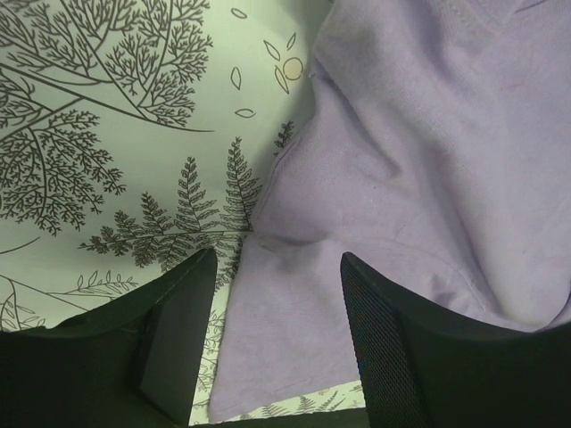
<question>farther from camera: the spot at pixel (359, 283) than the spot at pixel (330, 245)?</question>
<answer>No</answer>
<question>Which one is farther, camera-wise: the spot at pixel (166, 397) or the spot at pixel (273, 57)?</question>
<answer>The spot at pixel (273, 57)</answer>
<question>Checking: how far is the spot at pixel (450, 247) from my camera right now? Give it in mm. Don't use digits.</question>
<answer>Two hundred twenty-two millimetres</answer>
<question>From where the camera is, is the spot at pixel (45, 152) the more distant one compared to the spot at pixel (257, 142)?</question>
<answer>No</answer>
